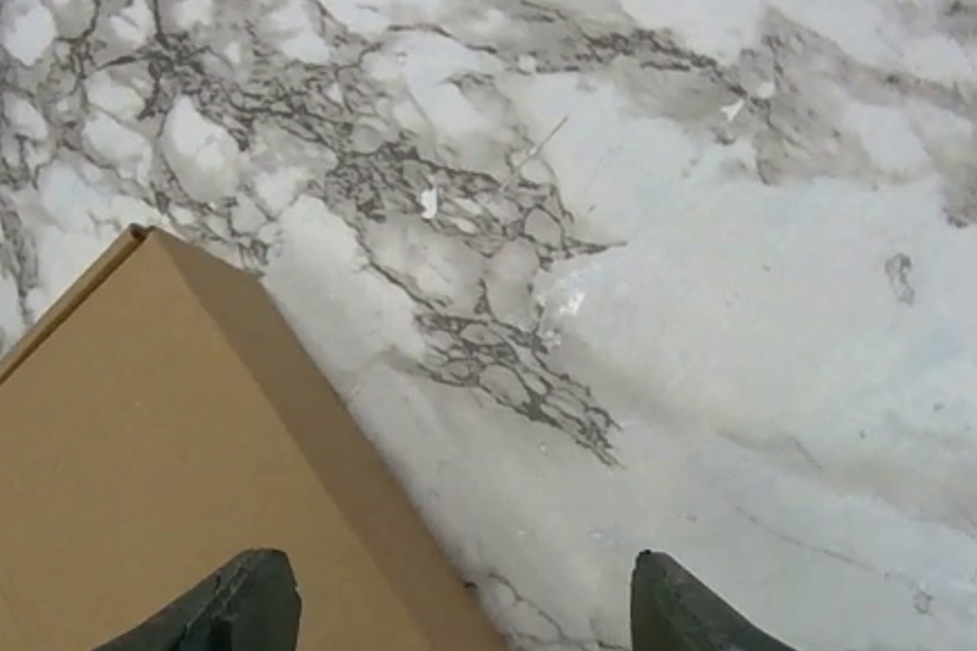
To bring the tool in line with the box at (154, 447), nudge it left.
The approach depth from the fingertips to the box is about 7 centimeters.
